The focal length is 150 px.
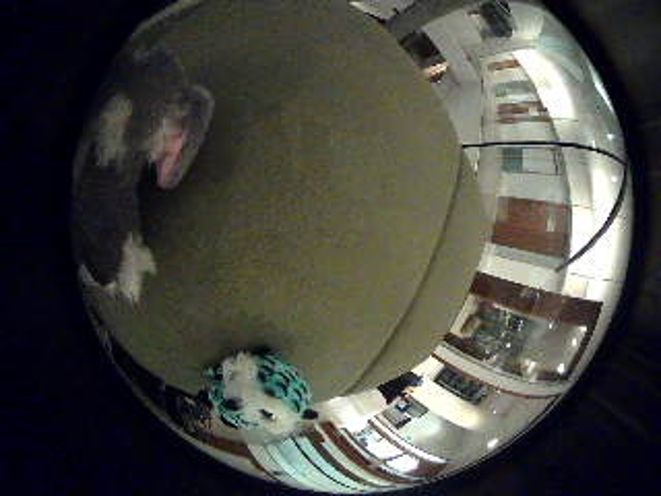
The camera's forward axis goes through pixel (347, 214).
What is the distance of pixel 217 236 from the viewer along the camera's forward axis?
0.314 ft

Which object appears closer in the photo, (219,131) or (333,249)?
(219,131)

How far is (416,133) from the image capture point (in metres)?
0.202

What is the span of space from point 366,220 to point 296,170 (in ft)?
0.297

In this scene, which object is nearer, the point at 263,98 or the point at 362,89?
the point at 263,98

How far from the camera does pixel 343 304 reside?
0.170 meters

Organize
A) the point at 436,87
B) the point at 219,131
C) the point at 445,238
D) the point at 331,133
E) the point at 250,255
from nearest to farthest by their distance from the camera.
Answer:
the point at 219,131, the point at 250,255, the point at 331,133, the point at 445,238, the point at 436,87

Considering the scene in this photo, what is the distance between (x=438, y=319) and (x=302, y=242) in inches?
21.12

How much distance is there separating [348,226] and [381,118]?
131mm

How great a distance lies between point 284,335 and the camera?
0.436 ft

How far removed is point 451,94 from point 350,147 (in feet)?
16.234

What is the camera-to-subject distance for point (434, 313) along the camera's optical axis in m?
0.353

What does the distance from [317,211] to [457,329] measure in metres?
3.703

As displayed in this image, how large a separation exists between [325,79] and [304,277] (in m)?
0.198

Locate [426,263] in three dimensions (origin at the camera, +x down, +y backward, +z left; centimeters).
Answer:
(9.9, -26.3, -14.4)

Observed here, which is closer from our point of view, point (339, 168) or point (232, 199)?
point (232, 199)

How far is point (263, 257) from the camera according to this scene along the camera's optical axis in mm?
117

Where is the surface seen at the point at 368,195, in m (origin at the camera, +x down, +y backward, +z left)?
(-0.017, -0.168, -0.020)

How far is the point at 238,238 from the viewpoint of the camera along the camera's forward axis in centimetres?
10.5

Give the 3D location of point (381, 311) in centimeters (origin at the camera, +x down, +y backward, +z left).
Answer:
(15.7, -21.2, -4.8)

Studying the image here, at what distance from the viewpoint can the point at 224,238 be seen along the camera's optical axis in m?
0.099

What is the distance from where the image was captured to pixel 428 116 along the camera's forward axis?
218 millimetres

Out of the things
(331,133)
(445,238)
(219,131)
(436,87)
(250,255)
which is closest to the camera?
(219,131)
